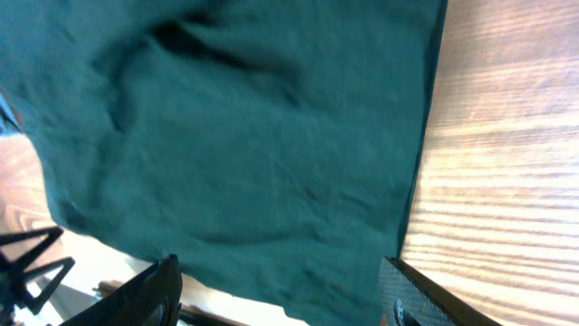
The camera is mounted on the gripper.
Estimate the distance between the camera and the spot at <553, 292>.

6.4 in

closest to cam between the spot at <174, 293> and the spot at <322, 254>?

the spot at <174, 293>

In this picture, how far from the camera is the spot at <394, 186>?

7.1 in

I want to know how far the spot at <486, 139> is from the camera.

5.8 in

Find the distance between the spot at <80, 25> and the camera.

10.0 in

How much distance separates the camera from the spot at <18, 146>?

18.2 in

